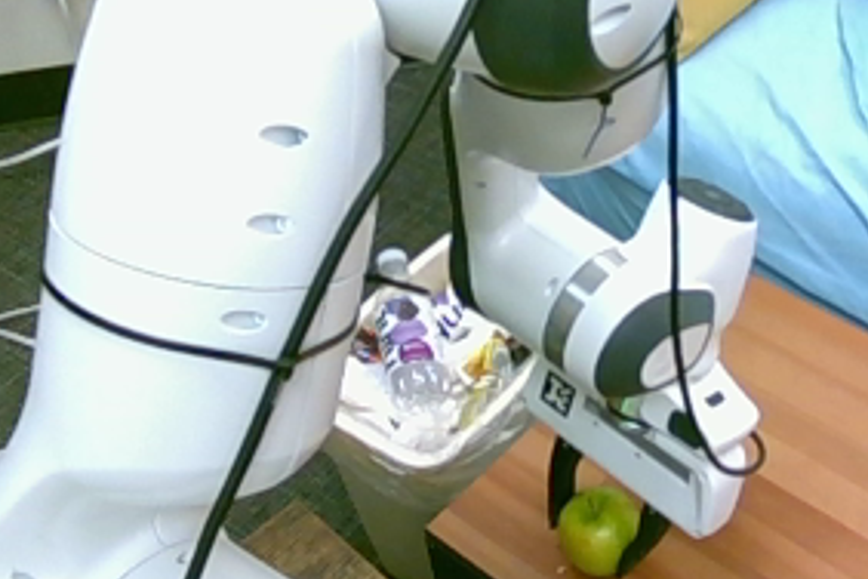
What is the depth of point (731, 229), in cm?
84.8
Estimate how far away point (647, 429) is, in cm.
95.0
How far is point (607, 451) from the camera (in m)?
0.984
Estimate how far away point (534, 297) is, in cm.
82.3
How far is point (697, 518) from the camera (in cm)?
94.0
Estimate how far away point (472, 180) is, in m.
0.776
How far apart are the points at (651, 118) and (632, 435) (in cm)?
38.9
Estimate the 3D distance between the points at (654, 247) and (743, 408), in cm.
17.3
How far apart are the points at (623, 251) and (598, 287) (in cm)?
3.8
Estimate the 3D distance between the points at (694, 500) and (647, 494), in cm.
4.7
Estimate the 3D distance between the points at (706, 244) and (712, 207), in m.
0.027
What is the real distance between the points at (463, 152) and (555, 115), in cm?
15.7
